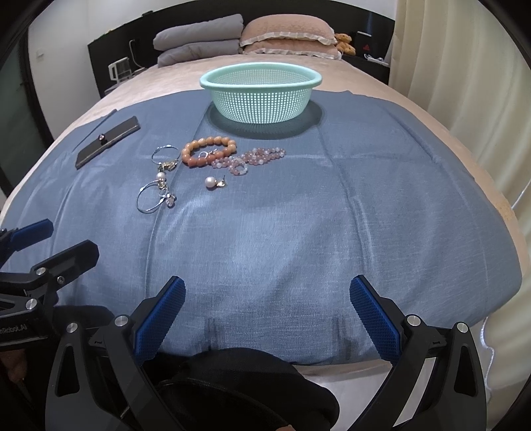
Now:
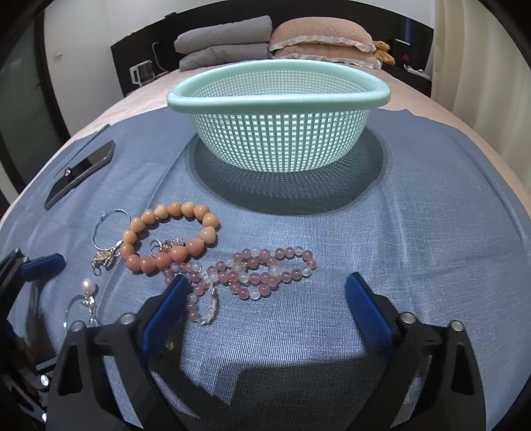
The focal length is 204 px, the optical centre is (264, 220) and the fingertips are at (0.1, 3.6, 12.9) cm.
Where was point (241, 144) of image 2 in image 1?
[241, 109]
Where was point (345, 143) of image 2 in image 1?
[298, 108]
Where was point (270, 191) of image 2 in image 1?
[260, 131]
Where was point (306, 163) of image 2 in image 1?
[277, 119]
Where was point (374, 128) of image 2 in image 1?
[318, 102]
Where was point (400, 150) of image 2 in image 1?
[334, 113]
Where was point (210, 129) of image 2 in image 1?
[223, 101]
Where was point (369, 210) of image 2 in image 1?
[311, 136]
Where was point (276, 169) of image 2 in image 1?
[261, 121]
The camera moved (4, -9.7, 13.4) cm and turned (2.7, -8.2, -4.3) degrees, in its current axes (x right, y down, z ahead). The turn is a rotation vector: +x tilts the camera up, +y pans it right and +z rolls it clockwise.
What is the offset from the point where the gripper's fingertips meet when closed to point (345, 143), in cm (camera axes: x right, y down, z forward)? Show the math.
Same point in image 1: (298, 108)
Lens distortion: too large to triangulate
Depth by eye ≈ 14.7 cm
Right of the camera ≈ 6.5 cm
Down from the camera ≈ -6.2 cm
Offset = (right, down, depth) − fingertips = (6.5, -6.2, 14.7) − (0.1, 3.6, 12.9) = (6.4, -9.8, 1.8) cm
Is that point where the fingertips would close? no
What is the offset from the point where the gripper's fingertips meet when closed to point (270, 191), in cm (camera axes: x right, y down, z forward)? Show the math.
Same point in image 1: (260, 131)
Lens distortion: too large to triangulate
Depth by eye ≈ 15.8 cm
Right of the camera = (x − centre x) × depth ÷ focal length = (270 − 264) × 15.8 ÷ 204 = 0.5 cm
Down from the camera = (y − centre y) × depth ÷ focal length = (191 − 220) × 15.8 ÷ 204 = -2.2 cm
Offset = (right, down, depth) − fingertips = (0.5, -2.2, 15.8) − (0.1, 3.6, 12.9) = (0.4, -5.8, 2.9) cm
Is that point where the fingertips would close? no
